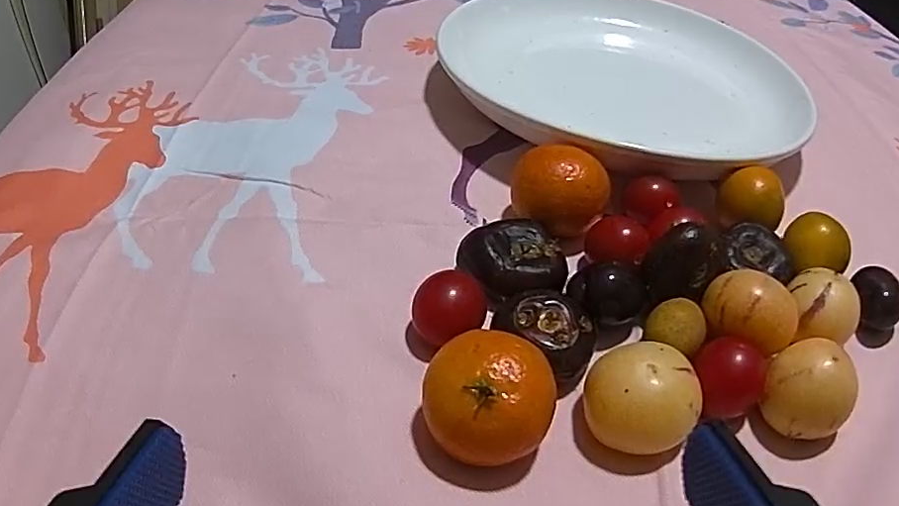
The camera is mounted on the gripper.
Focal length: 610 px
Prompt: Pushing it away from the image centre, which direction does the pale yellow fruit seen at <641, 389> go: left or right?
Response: right

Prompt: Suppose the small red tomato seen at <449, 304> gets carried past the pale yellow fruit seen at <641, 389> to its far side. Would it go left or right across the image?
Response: right

